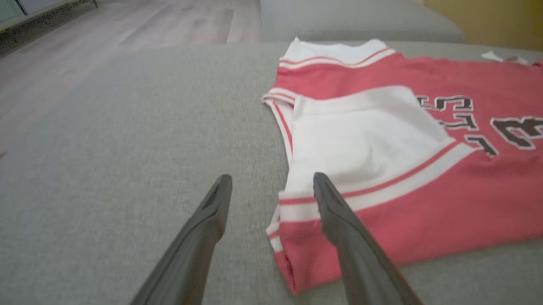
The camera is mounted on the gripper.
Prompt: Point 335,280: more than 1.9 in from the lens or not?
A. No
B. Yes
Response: B. Yes

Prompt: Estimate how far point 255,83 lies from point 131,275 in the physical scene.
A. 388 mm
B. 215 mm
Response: B. 215 mm

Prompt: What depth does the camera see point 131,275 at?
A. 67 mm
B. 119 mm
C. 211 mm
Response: B. 119 mm

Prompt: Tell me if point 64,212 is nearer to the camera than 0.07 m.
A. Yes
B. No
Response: B. No

